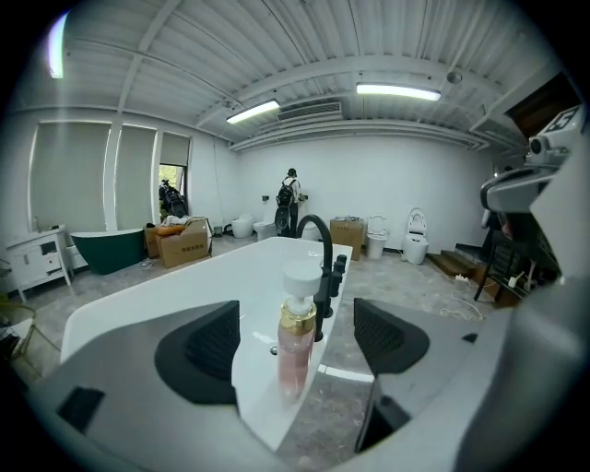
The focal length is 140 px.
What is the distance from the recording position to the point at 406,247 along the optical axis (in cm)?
220.2

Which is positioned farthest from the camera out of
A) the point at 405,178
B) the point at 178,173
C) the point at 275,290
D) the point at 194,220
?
the point at 178,173

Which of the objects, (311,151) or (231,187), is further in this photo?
(231,187)

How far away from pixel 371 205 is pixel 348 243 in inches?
42.25

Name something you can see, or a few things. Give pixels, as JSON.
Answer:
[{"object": "bottle", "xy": [296, 347]}]

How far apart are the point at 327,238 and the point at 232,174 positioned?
13.510 ft

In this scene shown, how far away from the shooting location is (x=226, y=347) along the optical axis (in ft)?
0.356

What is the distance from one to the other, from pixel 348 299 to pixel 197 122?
414.8cm

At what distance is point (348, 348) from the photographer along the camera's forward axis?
783 mm

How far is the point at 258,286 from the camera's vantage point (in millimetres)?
953

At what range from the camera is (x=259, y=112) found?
1886 mm

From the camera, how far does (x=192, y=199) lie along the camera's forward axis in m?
2.752

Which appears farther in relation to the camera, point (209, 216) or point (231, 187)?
point (231, 187)

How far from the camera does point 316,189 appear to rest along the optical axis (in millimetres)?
3003

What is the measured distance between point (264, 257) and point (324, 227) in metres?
0.833

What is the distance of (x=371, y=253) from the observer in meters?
2.367

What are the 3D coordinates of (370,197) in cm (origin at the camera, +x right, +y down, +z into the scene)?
(147.4, -75.3, 258.6)

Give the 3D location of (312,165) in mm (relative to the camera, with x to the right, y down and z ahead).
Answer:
(331, -1565, 2933)
